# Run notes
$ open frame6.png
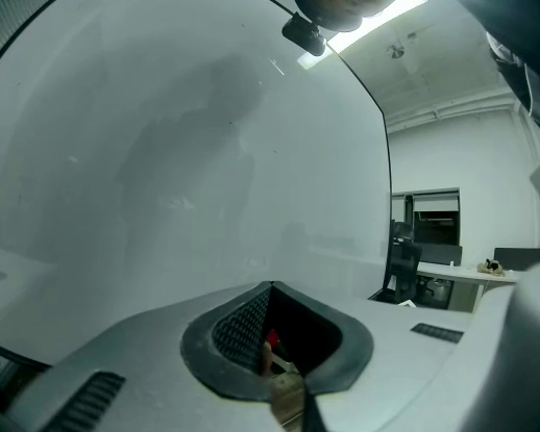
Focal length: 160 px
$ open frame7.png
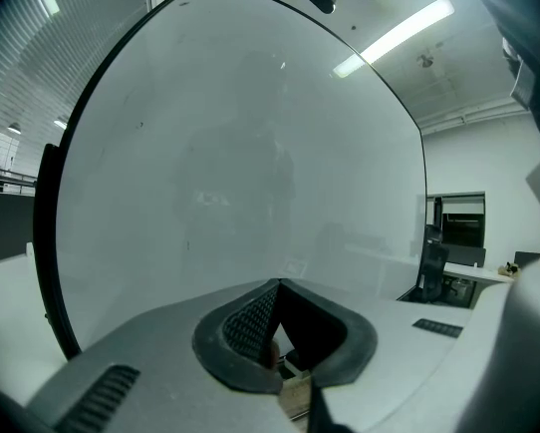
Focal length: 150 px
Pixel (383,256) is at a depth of 13 in.
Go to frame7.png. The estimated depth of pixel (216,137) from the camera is 6 in.
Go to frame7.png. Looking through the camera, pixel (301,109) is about 8 in away.
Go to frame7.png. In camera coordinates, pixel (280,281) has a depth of 4 in.
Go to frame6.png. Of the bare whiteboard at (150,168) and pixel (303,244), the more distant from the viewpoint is pixel (303,244).
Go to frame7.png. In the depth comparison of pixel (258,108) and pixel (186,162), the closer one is pixel (186,162).
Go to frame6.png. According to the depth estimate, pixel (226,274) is 8 in from the camera.
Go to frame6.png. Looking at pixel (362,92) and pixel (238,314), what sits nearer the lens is pixel (238,314).
